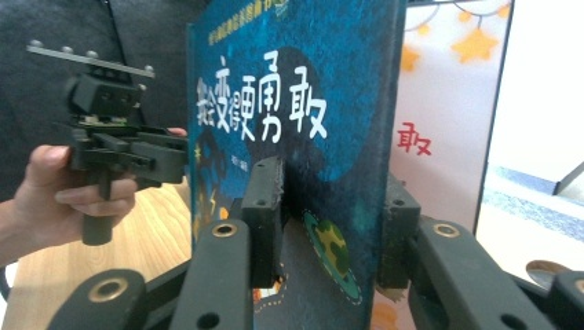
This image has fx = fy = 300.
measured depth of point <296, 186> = 97 millimetres
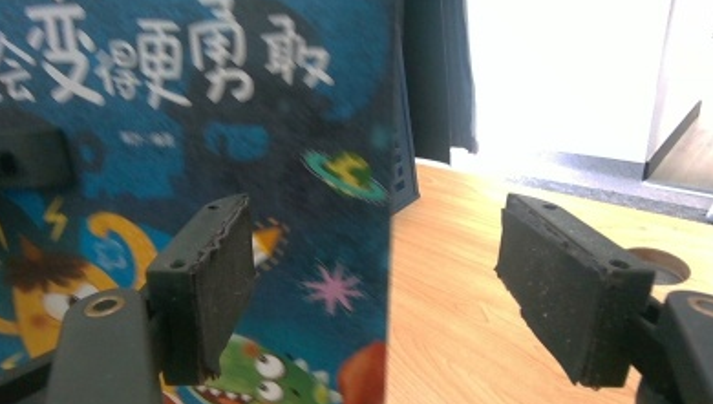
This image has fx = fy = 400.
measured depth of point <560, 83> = 1652 millimetres
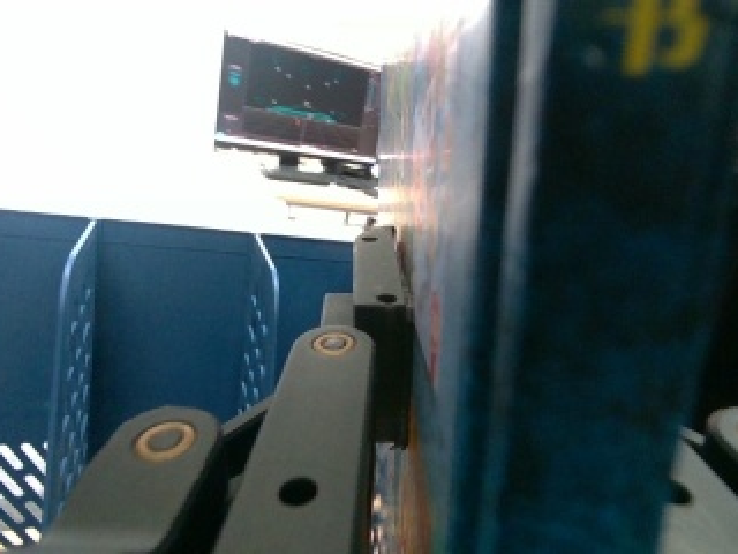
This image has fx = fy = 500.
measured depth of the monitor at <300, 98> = 1662 millimetres
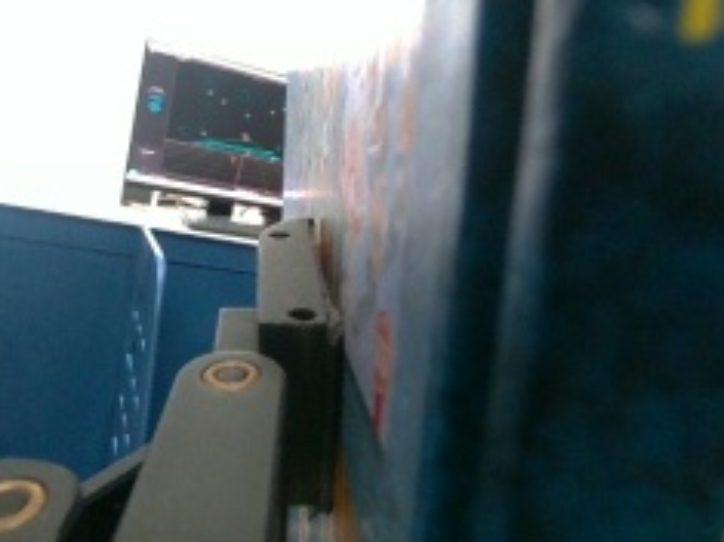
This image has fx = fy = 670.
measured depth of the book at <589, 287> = 42 millimetres
